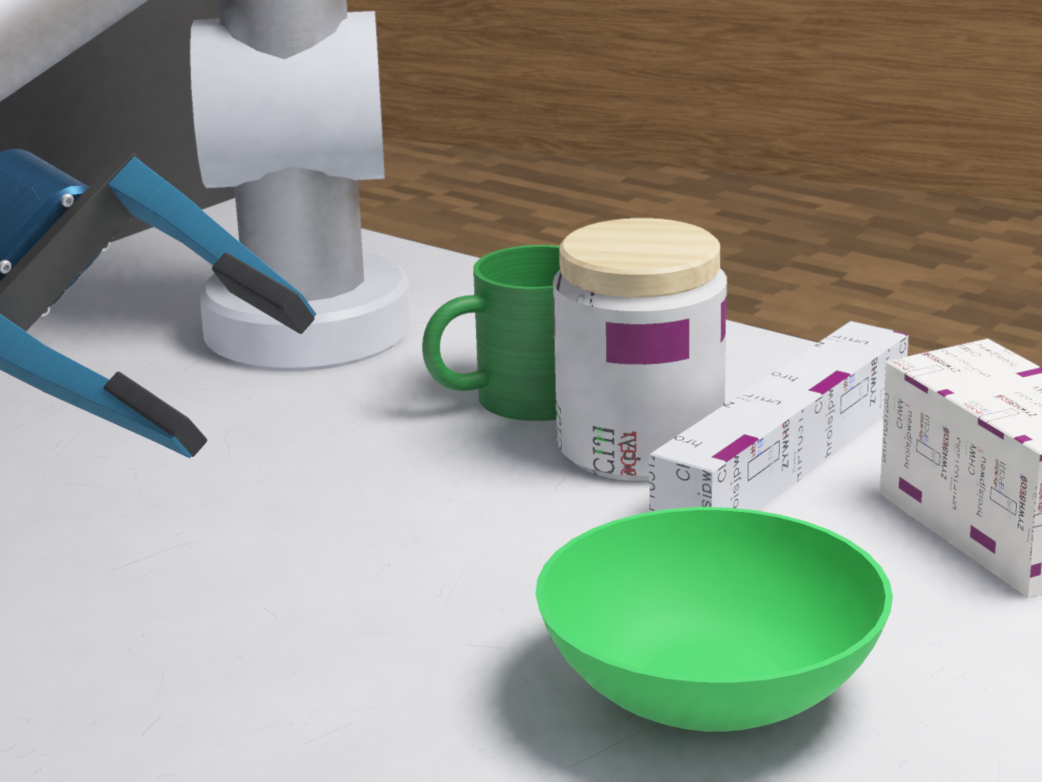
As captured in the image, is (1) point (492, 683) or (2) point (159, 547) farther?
(2) point (159, 547)

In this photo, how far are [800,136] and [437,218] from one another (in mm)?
673

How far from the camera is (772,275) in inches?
124.54

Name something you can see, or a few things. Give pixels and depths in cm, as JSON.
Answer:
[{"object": "jar", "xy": [636, 341], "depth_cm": 100.0}]

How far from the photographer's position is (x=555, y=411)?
1.108 metres

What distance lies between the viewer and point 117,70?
1377 millimetres

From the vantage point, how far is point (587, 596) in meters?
0.875

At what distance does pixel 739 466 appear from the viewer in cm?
97.3

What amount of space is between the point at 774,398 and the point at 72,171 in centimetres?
57.4

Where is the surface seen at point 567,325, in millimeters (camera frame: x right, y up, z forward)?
(24, 33, 1019)

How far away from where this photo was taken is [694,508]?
902 mm

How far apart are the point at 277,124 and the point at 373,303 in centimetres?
12.3

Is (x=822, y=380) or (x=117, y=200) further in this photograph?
(x=822, y=380)

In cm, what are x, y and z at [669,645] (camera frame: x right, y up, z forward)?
(6.5, -11.2, 87.8)

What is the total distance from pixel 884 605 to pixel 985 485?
135 millimetres

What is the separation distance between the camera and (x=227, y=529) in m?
1.001

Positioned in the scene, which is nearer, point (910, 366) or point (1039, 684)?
point (1039, 684)

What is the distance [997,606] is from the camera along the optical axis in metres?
0.909
